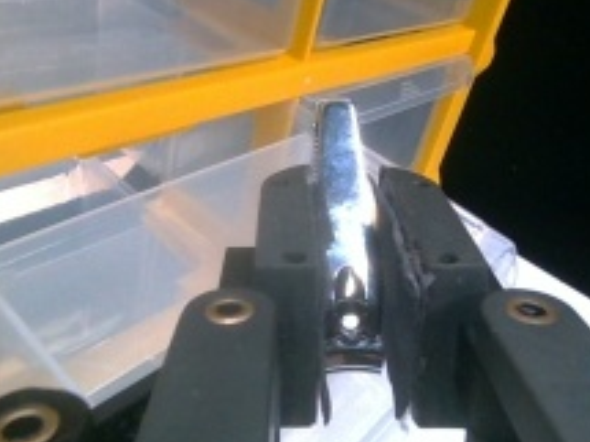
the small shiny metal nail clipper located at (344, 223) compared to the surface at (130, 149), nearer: small shiny metal nail clipper located at (344, 223)
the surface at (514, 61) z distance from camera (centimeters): 101.3
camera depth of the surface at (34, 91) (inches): 5.3
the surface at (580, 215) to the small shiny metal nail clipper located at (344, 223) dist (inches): 40.5
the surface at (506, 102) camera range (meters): 1.042
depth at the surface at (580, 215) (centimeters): 101.3
